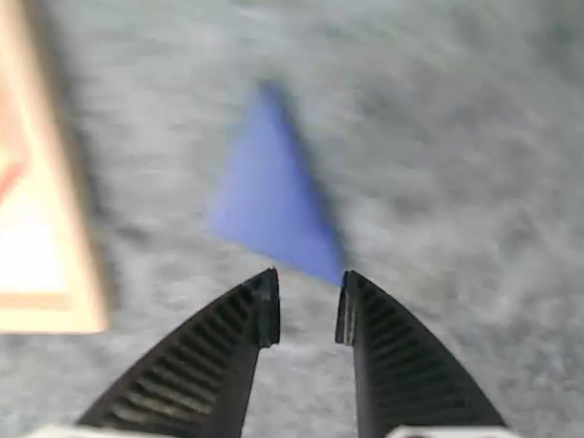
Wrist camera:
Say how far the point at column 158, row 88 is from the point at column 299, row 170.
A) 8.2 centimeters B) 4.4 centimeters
B
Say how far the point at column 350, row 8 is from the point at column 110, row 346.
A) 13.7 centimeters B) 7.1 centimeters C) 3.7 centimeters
A
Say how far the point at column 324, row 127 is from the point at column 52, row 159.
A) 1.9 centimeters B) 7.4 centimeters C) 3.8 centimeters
B
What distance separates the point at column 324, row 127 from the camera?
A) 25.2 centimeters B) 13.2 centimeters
B
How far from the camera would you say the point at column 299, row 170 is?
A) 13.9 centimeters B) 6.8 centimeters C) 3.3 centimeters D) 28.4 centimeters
A
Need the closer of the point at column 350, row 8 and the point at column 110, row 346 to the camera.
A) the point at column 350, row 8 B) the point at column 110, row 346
A
